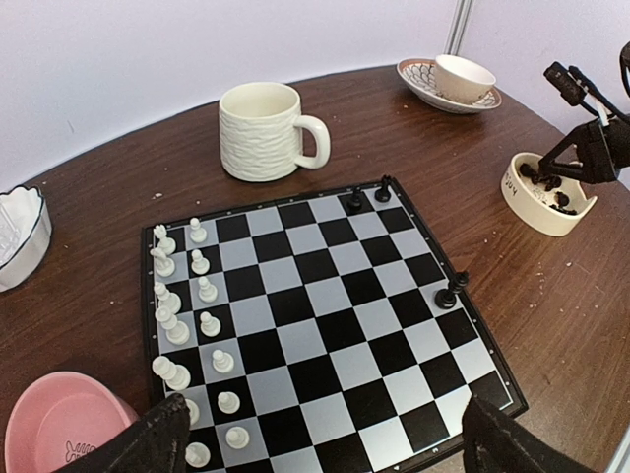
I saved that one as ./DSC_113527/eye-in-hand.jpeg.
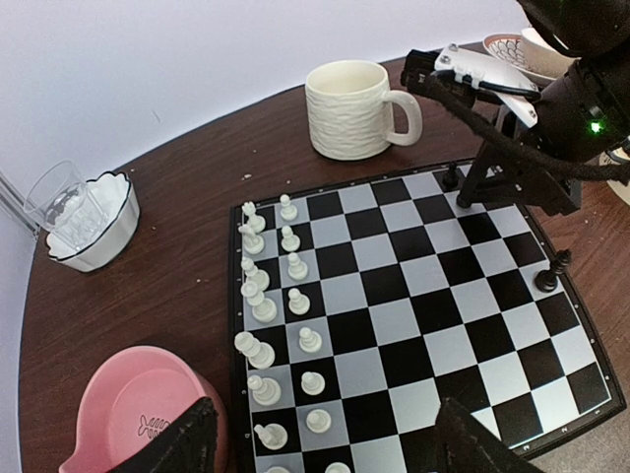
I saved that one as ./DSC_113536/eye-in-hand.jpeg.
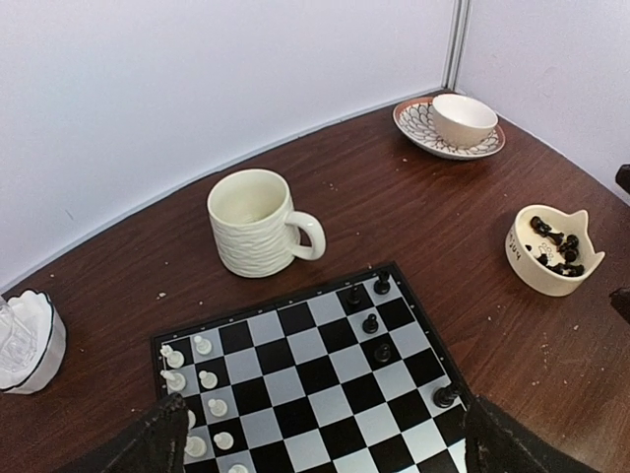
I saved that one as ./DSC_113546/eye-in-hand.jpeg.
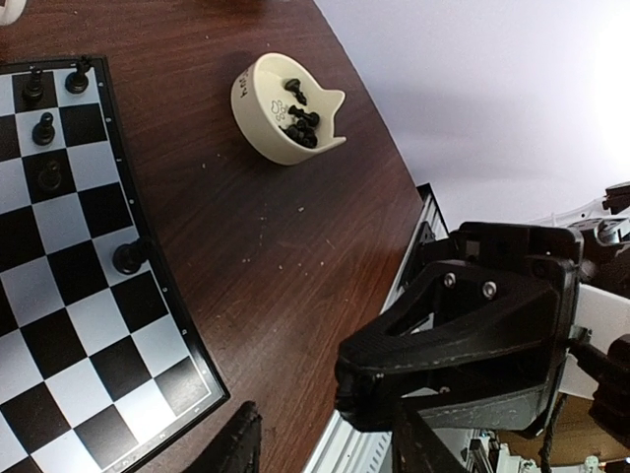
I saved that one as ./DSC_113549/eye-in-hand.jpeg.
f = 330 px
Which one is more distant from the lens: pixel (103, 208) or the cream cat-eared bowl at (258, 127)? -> The cream cat-eared bowl at (258, 127).
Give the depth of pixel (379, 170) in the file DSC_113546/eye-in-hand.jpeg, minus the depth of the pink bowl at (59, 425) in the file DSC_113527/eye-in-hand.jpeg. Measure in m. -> 0.319 m.
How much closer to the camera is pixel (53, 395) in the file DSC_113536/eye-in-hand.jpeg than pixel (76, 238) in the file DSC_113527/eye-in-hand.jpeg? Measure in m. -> 0.066 m.
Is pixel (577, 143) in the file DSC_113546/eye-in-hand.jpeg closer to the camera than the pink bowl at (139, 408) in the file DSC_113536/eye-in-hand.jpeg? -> No.
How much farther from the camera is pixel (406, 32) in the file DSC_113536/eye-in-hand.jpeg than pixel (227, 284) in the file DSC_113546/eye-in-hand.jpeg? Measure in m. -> 0.148 m.
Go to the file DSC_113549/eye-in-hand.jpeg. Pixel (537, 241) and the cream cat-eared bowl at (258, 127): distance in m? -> Approx. 0.267 m.
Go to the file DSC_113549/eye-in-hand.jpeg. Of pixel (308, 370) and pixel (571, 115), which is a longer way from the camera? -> Pixel (571, 115).
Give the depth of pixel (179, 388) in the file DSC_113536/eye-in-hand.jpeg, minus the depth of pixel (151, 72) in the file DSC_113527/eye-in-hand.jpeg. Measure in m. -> -0.186 m.
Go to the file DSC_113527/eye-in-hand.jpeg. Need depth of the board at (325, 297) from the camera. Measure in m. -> Approx. 0.272 m.
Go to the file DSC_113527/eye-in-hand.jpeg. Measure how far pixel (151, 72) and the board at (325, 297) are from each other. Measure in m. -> Approx. 0.431 m.
